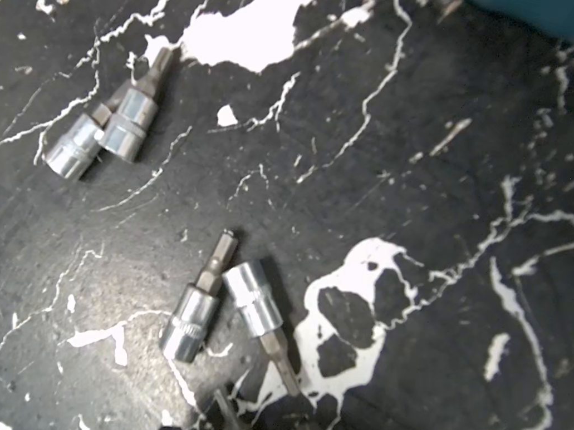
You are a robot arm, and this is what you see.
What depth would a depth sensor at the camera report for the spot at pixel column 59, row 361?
105 mm
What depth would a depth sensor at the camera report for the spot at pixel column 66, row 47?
117 mm
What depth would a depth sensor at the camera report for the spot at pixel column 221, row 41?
113 mm
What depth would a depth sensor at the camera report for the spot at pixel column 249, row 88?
110 mm
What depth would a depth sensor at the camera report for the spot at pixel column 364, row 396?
98 mm
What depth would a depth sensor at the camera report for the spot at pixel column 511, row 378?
97 mm
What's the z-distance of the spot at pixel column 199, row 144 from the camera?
110 mm
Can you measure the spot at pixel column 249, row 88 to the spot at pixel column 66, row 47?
64 mm
